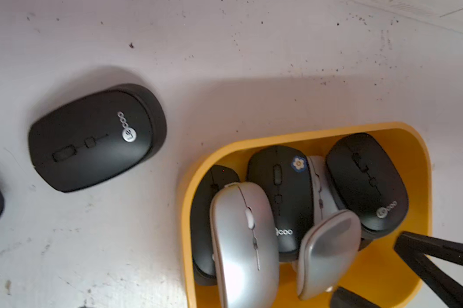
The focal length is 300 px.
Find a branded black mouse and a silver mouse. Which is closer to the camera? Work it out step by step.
Branded black mouse: pixel (370, 191), depth ~ 26.3 cm
Silver mouse: pixel (246, 257), depth ~ 22.0 cm
Depths: 22.0 < 26.3
Closer: silver mouse
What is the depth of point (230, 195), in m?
0.225
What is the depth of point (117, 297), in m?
0.246
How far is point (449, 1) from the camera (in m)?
0.299
